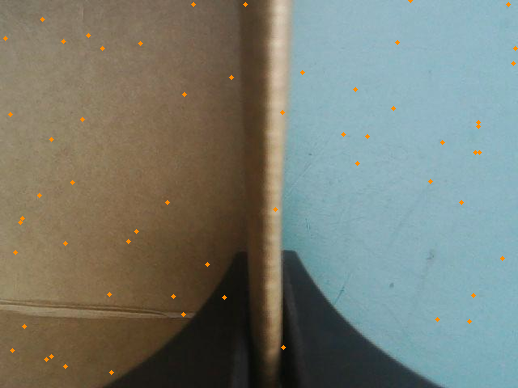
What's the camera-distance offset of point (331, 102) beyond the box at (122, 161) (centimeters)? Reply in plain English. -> Around 15.9 centimetres, I think.
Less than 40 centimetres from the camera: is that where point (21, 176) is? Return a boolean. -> true
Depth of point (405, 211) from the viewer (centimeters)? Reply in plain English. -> It's about 30.9 centimetres away.
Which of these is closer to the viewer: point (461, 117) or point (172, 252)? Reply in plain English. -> Point (172, 252) is closer.
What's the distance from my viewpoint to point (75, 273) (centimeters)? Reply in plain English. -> It's roughly 17.1 centimetres from the lens.
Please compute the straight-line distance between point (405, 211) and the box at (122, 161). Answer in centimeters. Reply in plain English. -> Around 22.7 centimetres, point to point.
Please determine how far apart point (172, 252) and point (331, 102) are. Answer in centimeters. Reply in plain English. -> Around 20.1 centimetres, point to point.
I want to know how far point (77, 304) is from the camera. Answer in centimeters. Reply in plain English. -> Somewhere near 17.4 centimetres.
